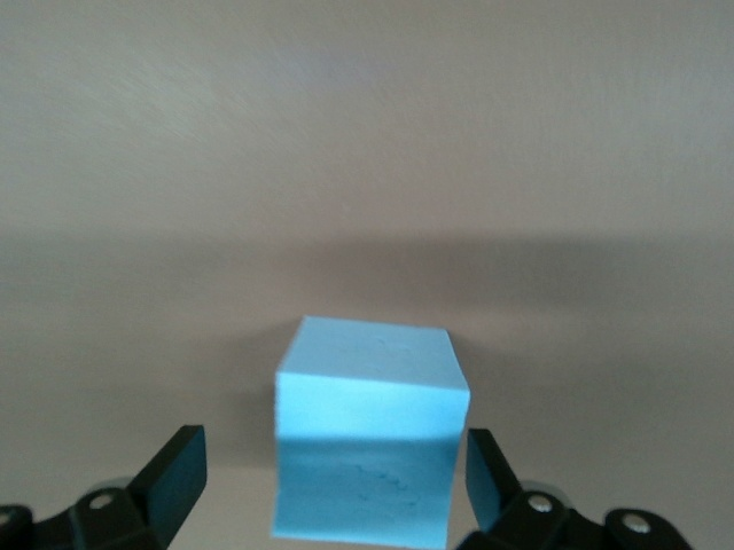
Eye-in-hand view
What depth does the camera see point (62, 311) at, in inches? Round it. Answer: About 7 inches from the camera.
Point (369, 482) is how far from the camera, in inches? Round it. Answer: Somewhere near 6 inches.
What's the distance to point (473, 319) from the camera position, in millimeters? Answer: 188 millimeters, roughly.
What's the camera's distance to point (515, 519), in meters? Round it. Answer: Somewhere near 0.10 meters.
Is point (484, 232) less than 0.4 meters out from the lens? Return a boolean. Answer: true
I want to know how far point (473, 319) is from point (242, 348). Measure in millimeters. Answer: About 100 millimeters.
